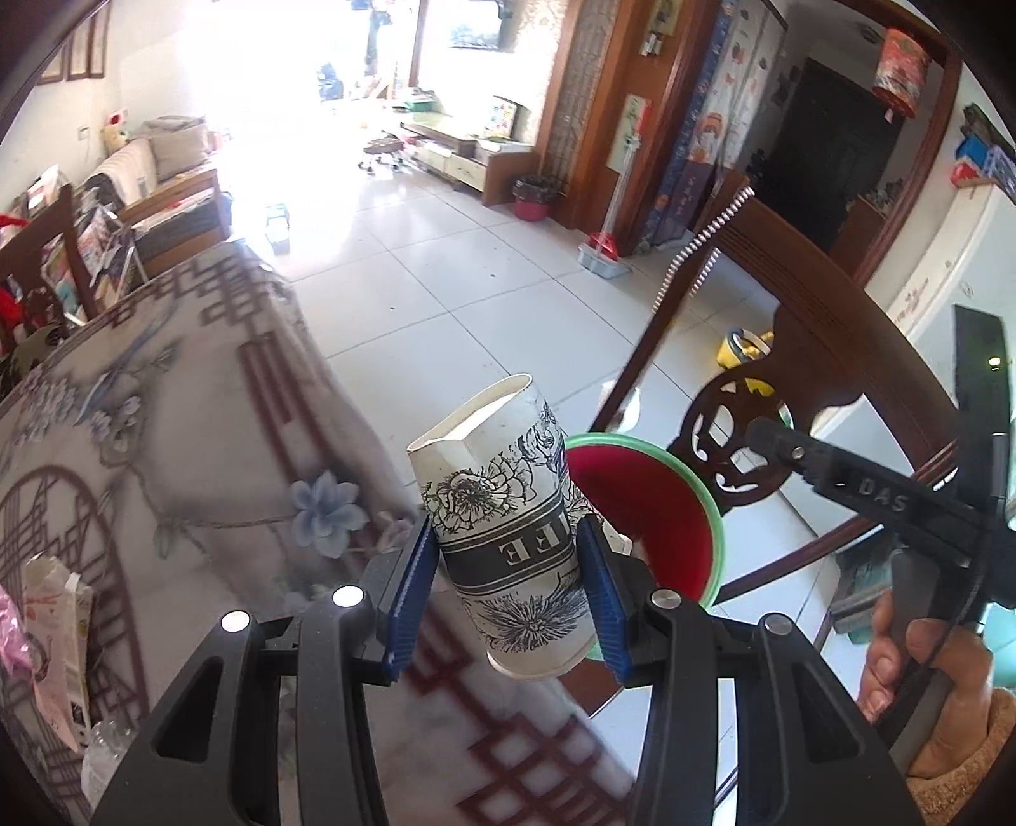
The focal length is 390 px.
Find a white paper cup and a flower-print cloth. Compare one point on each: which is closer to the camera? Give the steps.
White paper cup: pixel (508, 527), depth ≈ 10.4 cm
Flower-print cloth: pixel (190, 445), depth ≈ 25.3 cm
Depths: 10.4 < 25.3
Answer: white paper cup
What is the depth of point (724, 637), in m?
0.066
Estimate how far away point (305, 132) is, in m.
2.993
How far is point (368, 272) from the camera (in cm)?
162.1
